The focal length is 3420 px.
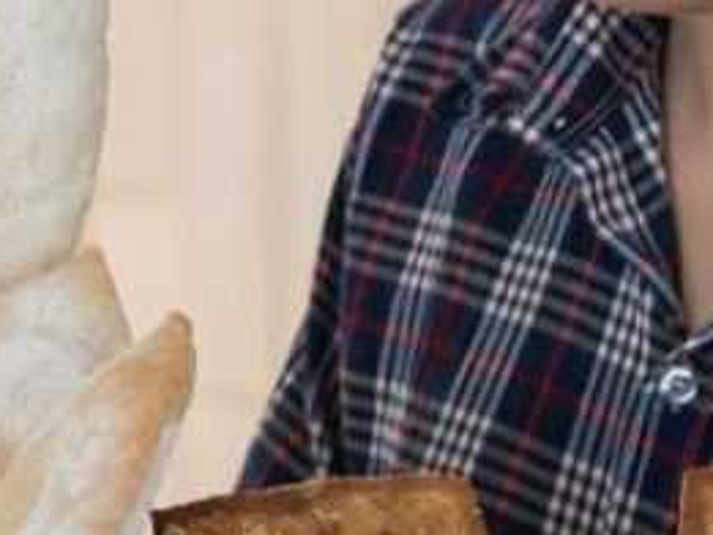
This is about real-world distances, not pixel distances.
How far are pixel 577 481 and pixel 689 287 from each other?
96 millimetres

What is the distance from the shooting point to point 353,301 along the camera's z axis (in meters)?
1.62

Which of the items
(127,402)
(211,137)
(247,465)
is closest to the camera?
(127,402)

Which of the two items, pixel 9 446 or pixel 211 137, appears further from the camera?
pixel 211 137

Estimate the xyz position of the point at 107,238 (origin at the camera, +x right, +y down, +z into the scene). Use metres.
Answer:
(-0.28, -0.03, 3.84)

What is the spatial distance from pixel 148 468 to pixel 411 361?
30.3 inches

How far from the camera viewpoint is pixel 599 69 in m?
1.51

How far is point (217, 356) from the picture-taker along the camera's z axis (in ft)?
12.5

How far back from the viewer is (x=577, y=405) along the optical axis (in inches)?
58.3

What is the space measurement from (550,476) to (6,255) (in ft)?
2.00

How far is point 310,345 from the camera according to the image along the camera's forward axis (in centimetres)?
165

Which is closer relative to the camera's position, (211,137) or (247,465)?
(247,465)

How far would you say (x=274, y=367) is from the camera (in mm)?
3789

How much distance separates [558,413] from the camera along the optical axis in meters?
1.49

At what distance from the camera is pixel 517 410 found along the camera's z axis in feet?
4.93

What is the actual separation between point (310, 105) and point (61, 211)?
2799mm

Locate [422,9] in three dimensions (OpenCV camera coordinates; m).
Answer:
(0.03, -0.13, 1.67)

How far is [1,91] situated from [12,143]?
18mm

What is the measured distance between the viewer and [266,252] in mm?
3761

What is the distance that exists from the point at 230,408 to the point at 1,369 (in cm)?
296

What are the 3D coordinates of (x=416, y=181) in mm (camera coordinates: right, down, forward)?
(28, -40, 1605)

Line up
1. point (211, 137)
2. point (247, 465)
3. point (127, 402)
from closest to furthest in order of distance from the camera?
point (127, 402), point (247, 465), point (211, 137)
